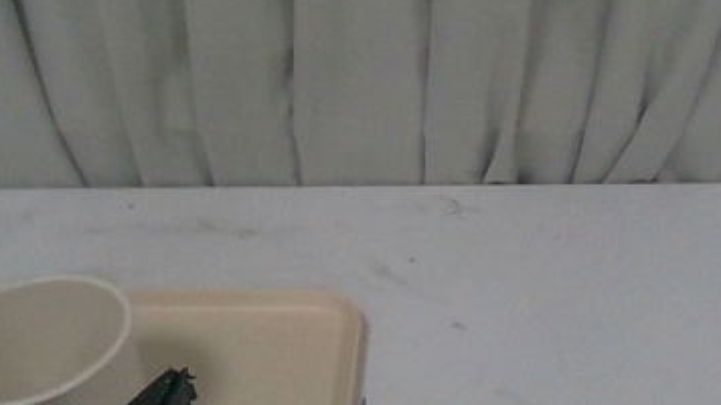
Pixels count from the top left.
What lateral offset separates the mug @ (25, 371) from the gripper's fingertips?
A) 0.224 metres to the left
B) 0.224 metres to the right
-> A)
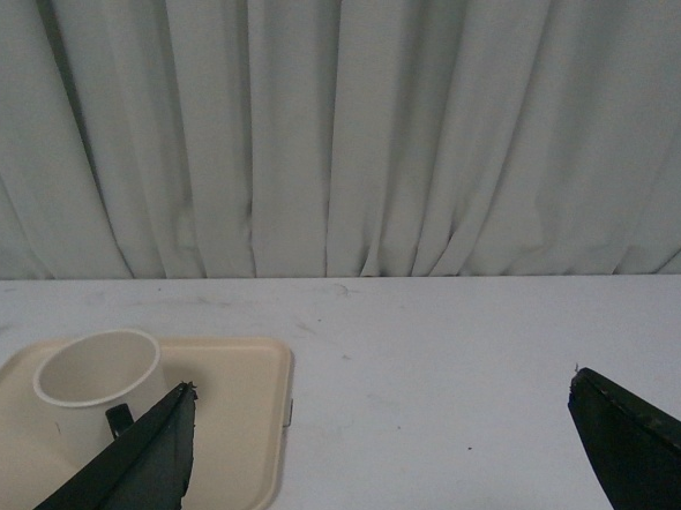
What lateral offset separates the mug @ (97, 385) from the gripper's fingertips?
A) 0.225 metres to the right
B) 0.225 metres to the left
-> B)
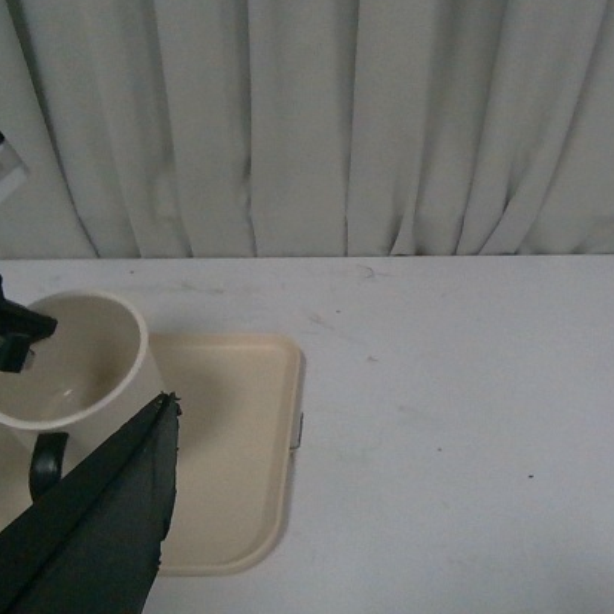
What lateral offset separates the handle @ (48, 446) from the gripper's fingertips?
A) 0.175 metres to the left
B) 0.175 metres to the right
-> A)
